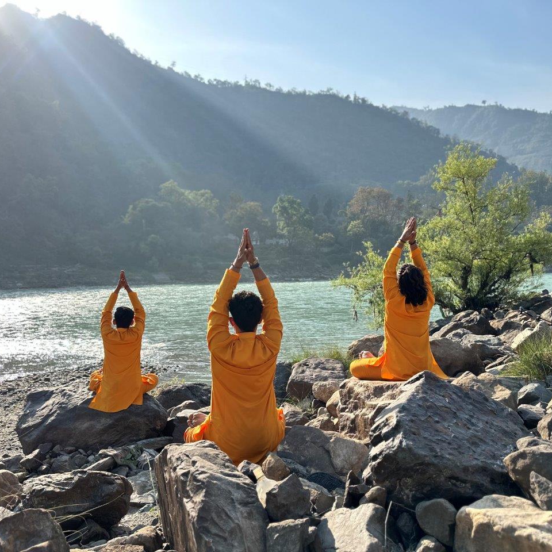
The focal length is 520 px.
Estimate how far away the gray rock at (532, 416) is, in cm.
394.3
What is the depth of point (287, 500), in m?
2.629
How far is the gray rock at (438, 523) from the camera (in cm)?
251.6
